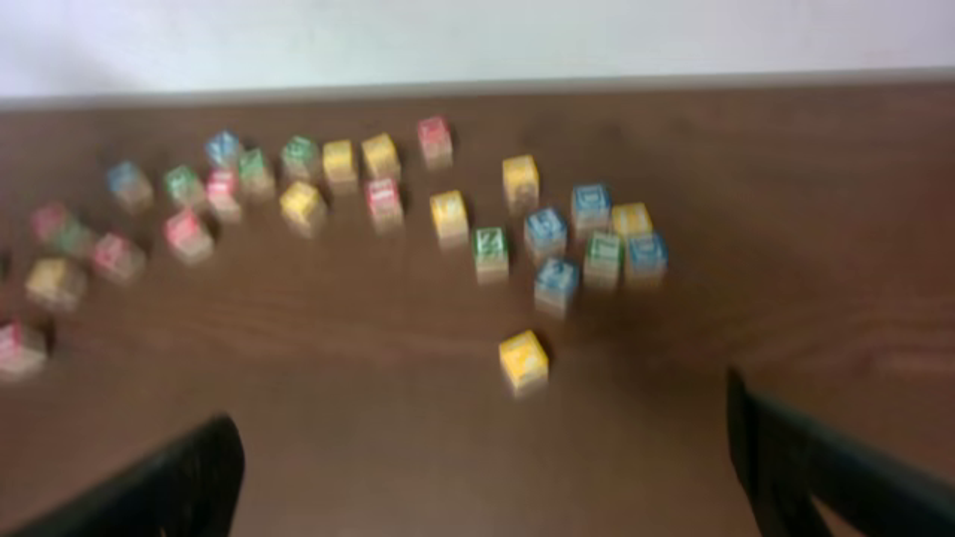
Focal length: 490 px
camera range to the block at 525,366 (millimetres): 379
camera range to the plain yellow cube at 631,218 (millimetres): 439
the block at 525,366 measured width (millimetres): 34
